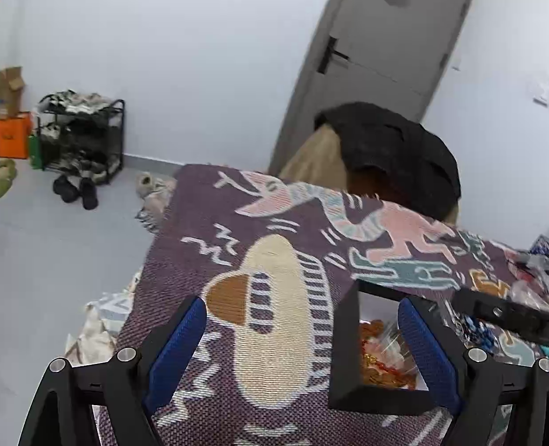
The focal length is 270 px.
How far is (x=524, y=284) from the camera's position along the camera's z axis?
0.402 meters

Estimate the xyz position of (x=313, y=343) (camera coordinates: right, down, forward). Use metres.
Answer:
(0.038, 0.121, 0.253)

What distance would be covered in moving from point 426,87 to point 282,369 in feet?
6.269

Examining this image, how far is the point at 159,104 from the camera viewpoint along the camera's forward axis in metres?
1.485

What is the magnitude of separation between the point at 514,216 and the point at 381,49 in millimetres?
1212

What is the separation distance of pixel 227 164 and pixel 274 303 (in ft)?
5.293

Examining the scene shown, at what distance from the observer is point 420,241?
478mm

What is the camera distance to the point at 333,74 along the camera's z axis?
1.435 metres

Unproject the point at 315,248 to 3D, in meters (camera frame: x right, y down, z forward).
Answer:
(0.057, 0.035, 0.378)

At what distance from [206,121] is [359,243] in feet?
4.805

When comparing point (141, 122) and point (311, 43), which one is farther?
point (141, 122)

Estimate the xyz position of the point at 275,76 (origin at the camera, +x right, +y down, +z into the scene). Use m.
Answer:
(-0.008, -0.863, 1.445)

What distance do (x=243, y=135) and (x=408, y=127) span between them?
116.4 centimetres

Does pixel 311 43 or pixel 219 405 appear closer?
pixel 219 405

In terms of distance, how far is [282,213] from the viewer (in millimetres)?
423

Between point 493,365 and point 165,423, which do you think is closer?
point 493,365

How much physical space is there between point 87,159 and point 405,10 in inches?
85.82

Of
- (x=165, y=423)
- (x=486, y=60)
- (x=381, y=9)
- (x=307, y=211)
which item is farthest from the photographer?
(x=381, y=9)

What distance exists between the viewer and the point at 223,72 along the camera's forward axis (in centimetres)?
141.3

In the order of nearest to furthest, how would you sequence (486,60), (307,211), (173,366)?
(173,366) < (307,211) < (486,60)

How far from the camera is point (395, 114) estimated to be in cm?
71.8

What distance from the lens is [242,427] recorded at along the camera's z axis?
0.169 meters

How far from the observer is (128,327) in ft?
0.643
